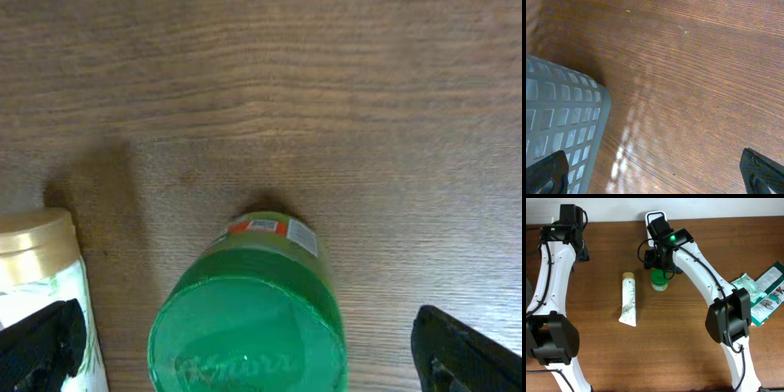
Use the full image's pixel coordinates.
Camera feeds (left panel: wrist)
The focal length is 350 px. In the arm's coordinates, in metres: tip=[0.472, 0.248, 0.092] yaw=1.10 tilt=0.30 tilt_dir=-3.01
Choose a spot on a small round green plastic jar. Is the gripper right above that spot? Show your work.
Small round green plastic jar: at (248, 326)
Where the gripper would land: (247, 297)
Offset right in the image ≈ 0.001 m
Offset up in the image ≈ -0.010 m
Image right, in the arm's axes = (cos(yaw), sin(yaw)) = (cos(1.10), sin(1.10)) = (0.454, 0.891)
Image up, in the arm's axes = (-sin(yaw), cos(yaw)) = (-0.891, 0.454)
Move = offset right × image right + offset up × image up = 0.001 × (0.454, 0.891) + (-0.010) × (-0.891, 0.454) = (0.009, -0.004) m
Target = tip + move = (0.472, 0.248) + (0.009, -0.004) = (0.481, 0.244) m
Distance to move = √(0.009² + (-0.004)²) = 0.010 m
Lined up (within 0.02 m)? 0.010 < 0.02, so yes
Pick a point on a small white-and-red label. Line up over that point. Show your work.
Small white-and-red label: at (269, 226)
Where the gripper would land: (247, 297)
Offset right in the image ≈ 0.002 m
Offset up in the image ≈ 0.010 m
Image right, in the arm's axes = (cos(yaw), sin(yaw)) = (cos(1.10), sin(1.10)) = (0.454, 0.891)
Image up, in the arm's axes = (-sin(yaw), cos(yaw)) = (-0.891, 0.454)
Move = offset right × image right + offset up × image up = 0.002 × (0.454, 0.891) + 0.010 × (-0.891, 0.454) = (-0.008, 0.006) m
Target = tip + move = (0.472, 0.248) + (-0.008, 0.006) = (0.464, 0.254) m
Distance to move = √((-0.008)² + 0.006²) = 0.010 m
Lined up already (within 0.02 m)? 0.010 < 0.02, so yes
